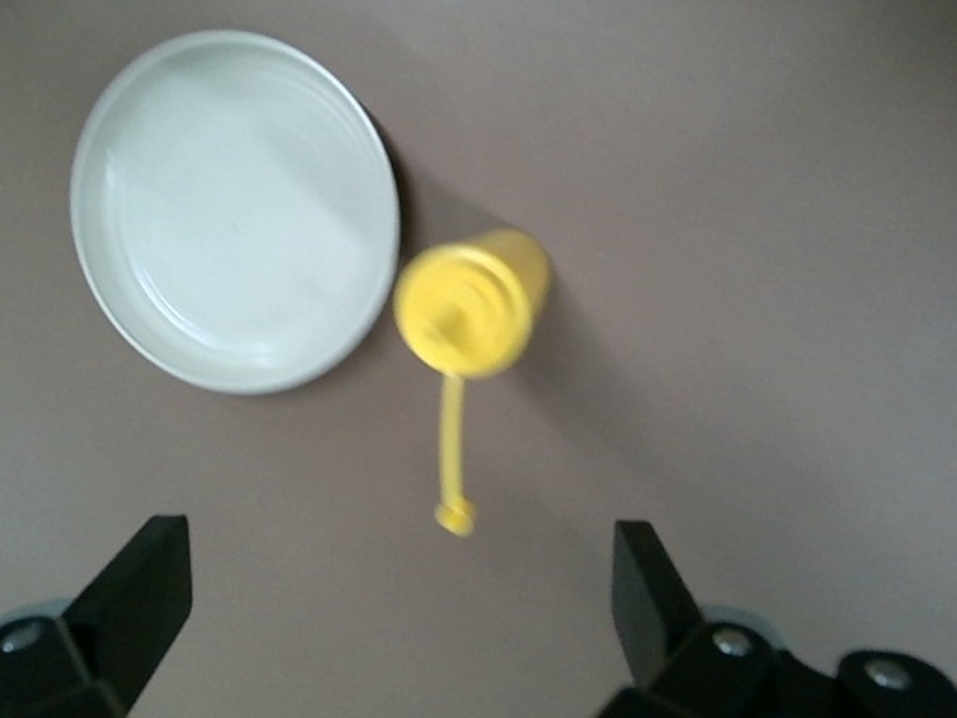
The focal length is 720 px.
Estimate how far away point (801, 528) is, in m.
0.38
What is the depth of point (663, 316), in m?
0.38
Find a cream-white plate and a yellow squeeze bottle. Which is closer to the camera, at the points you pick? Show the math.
Cream-white plate: at (234, 194), depth ≈ 41.8 cm
Yellow squeeze bottle: at (471, 297), depth ≈ 25.0 cm
Compare the depths: 25.0 < 41.8
Closer to the camera: yellow squeeze bottle
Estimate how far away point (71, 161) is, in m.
0.45
